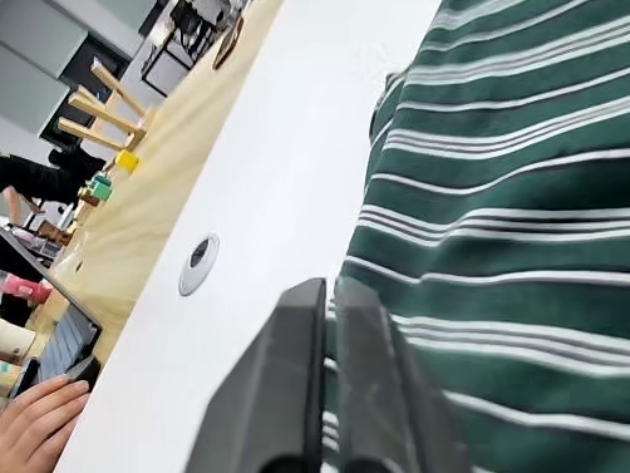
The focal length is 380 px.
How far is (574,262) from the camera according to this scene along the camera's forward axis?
0.10 metres

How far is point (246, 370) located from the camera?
0.06 m

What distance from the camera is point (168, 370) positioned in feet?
0.86

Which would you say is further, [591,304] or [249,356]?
[591,304]

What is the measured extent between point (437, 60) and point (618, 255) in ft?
0.44

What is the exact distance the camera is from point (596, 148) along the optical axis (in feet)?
0.36

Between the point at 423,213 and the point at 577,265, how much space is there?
0.06m

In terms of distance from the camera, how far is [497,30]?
177 mm

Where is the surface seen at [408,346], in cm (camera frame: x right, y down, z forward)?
(1.7, 2.0, 6.8)

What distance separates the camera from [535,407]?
0.307 ft

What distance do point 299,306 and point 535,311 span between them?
0.231 ft

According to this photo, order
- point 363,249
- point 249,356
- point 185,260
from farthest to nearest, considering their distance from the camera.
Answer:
point 185,260 → point 363,249 → point 249,356

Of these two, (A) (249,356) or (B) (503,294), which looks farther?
(B) (503,294)

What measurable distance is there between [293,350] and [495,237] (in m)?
0.08

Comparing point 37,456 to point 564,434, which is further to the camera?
point 37,456

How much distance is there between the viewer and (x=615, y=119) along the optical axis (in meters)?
0.11

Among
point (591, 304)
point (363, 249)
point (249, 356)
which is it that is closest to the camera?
point (249, 356)

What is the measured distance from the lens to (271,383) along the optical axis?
0.201ft

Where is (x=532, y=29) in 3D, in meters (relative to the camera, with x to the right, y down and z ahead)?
(0.092, -0.087, 0.163)

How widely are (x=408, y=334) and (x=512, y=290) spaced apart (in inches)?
1.42

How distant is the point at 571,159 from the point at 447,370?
73 millimetres

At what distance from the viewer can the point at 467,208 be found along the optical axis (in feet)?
0.45

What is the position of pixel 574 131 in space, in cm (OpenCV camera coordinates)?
(8.2, -3.3, 12.0)
